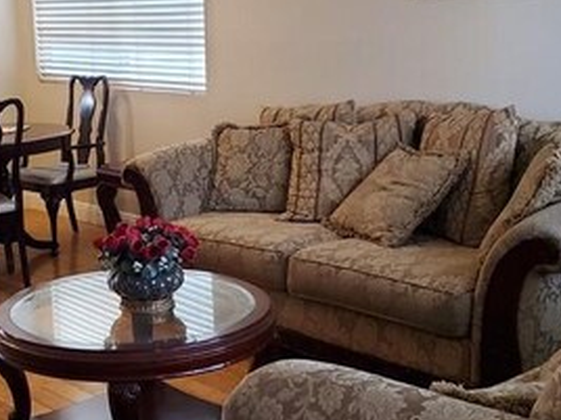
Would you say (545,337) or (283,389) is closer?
(283,389)

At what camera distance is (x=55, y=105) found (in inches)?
247

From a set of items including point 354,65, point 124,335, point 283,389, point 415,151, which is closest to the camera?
point 283,389

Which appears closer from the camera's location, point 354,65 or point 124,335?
point 124,335

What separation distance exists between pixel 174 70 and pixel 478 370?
9.77 ft

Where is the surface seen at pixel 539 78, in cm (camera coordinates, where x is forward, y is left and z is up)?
(389, -102, 53)

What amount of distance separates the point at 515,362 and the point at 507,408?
141 centimetres

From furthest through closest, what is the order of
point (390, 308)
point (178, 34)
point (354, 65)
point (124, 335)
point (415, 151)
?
point (178, 34)
point (354, 65)
point (415, 151)
point (390, 308)
point (124, 335)

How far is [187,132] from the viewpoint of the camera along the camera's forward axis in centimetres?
542

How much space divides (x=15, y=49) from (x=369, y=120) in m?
3.31

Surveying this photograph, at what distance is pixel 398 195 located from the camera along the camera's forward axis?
11.7 ft

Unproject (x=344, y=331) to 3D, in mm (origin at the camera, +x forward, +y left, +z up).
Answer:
(3429, -223, -436)

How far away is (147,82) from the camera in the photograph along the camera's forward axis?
5.61 metres

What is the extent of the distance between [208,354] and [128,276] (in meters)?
0.38

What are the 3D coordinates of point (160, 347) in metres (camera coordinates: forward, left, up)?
(2.49, 0.32, -0.37)

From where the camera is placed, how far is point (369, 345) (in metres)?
3.36

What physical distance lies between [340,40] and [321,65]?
0.17 m

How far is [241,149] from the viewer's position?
4164 mm

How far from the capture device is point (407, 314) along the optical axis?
317 centimetres

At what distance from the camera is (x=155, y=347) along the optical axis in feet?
8.16

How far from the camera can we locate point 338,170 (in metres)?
3.90

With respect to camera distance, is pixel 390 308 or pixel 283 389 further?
pixel 390 308

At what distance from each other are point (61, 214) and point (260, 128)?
256 cm
